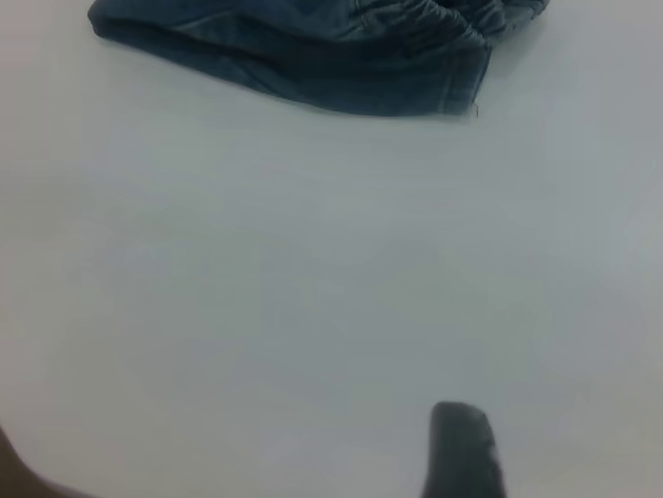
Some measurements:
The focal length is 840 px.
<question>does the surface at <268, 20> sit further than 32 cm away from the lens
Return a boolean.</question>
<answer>True</answer>
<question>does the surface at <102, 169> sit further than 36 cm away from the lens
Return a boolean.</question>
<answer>True</answer>
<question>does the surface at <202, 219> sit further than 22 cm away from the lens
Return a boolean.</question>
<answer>True</answer>
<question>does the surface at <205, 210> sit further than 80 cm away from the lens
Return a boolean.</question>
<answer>False</answer>
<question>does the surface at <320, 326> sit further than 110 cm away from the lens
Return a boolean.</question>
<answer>False</answer>
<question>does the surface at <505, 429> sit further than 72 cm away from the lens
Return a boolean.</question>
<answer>False</answer>
